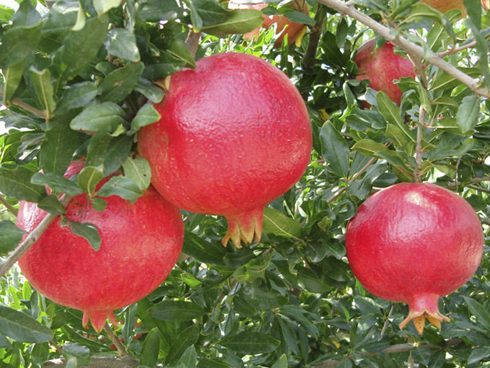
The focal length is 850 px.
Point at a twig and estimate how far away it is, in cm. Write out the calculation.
Position in the image: (314, 38)
Edge pixels: (306, 72), (322, 5)
Apparent size = sqrt((322 - 306)^2 + (72 - 5)^2) = 69 px
True size ≈ 6.5 cm
Distance = focal length * true size / apparent size = 850 * 6.5 / 69 = 80.1 cm
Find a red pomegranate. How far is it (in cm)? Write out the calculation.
Position in the image: (228, 141)
Edge pixels: (222, 242), (248, 54)
Apparent size = sqrt((248 - 222)^2 + (242 - 54)^2) = 190 px
True size ≈ 10.3 cm
Distance = focal length * true size / apparent size = 850 * 10.3 / 190 = 46.1 cm
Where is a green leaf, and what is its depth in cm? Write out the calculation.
Position in the image: (80, 48)
Edge pixels: (59, 82), (104, 18)
Apparent size = sqrt((104 - 59)^2 + (82 - 18)^2) = 78 px
True size ≈ 4.1 cm
Distance = focal length * true size / apparent size = 850 * 4.1 / 78 = 44.7 cm
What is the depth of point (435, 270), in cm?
51.9
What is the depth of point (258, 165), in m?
0.454
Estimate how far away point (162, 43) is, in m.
0.474
